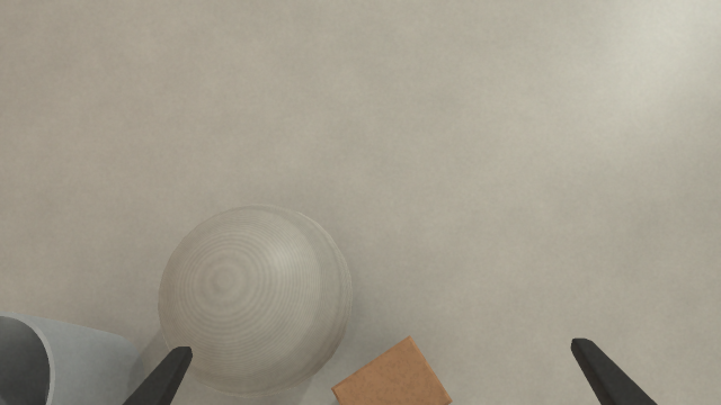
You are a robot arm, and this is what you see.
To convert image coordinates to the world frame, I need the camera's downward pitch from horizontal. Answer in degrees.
About 70°.

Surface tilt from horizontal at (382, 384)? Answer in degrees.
About 0°.

